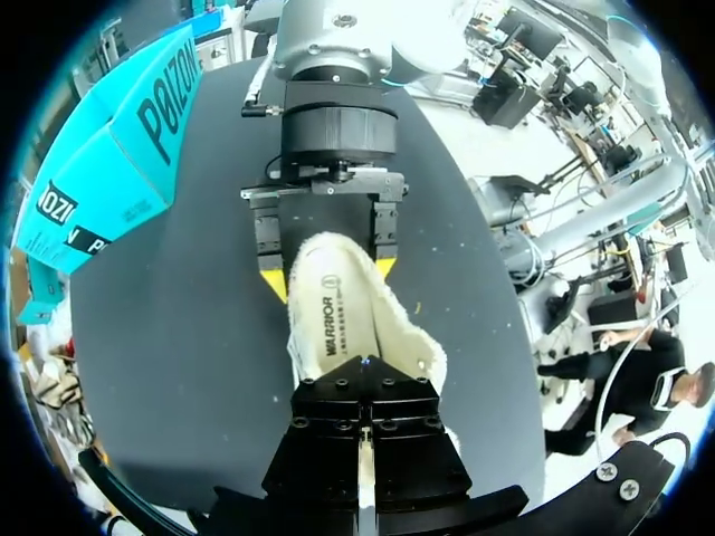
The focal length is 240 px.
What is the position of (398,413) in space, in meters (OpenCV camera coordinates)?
(0.012, 0.048, 0.072)

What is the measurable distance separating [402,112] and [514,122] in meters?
2.135

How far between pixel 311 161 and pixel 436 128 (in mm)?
1667

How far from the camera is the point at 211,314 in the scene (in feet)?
0.667

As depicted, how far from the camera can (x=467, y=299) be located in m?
0.261

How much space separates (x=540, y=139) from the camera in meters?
1.798

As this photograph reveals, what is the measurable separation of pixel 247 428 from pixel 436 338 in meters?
0.223

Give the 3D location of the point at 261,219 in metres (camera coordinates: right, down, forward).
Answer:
(-0.080, -0.044, 0.172)

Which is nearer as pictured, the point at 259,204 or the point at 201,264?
the point at 259,204

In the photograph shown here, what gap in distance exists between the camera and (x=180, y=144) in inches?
9.24

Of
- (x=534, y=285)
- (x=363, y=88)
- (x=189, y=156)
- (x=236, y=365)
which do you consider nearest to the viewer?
(x=363, y=88)

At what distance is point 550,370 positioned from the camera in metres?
0.921

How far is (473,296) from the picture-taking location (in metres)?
0.264

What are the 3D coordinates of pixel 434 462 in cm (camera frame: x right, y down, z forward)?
(2.0, 5.4, 5.0)

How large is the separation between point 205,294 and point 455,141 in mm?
1706

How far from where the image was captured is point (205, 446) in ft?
0.532

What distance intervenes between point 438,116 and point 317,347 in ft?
6.070

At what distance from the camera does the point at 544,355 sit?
1.069 meters

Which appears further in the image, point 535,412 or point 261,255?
point 535,412

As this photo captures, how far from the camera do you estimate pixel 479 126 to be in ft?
4.940

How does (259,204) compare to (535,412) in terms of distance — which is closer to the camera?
(259,204)

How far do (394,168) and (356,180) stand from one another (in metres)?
0.145

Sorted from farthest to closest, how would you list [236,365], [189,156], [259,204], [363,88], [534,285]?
[534,285]
[189,156]
[236,365]
[259,204]
[363,88]
